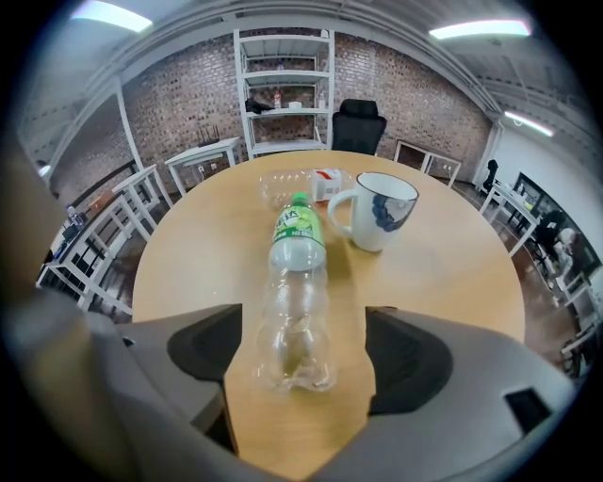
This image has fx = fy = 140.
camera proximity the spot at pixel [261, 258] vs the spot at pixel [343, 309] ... The spot at pixel [343, 309].
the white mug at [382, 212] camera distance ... 13.7 cm.
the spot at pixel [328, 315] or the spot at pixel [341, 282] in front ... The spot at pixel [328, 315].
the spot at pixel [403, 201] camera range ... 12.5 cm.
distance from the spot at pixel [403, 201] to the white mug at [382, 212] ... 2.4 cm.
